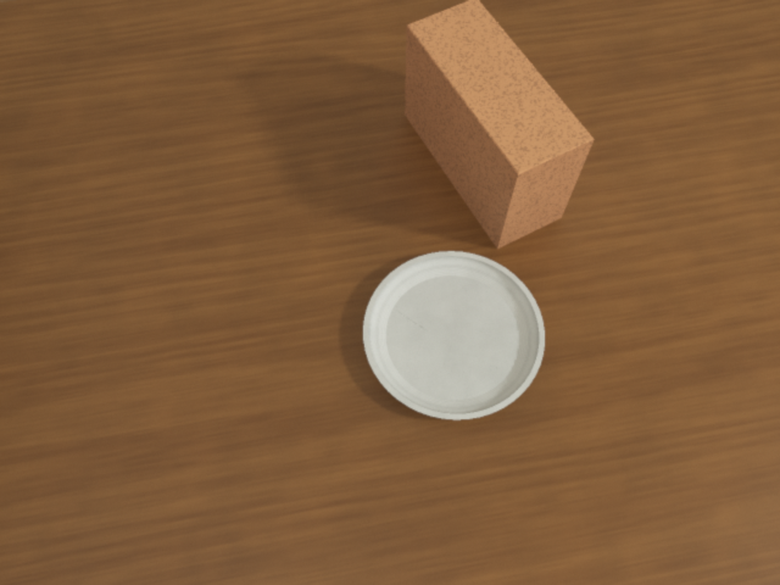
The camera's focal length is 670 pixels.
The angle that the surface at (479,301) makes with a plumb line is 90 deg.
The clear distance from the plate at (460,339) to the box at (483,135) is 1.9 cm.
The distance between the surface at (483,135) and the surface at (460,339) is 15.5 cm.
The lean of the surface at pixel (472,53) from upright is 90 deg.
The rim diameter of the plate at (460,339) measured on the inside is 13.1 cm.
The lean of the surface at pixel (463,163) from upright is 0 deg.
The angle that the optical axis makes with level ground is 64 deg.
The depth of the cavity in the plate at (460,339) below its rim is 1.0 cm.
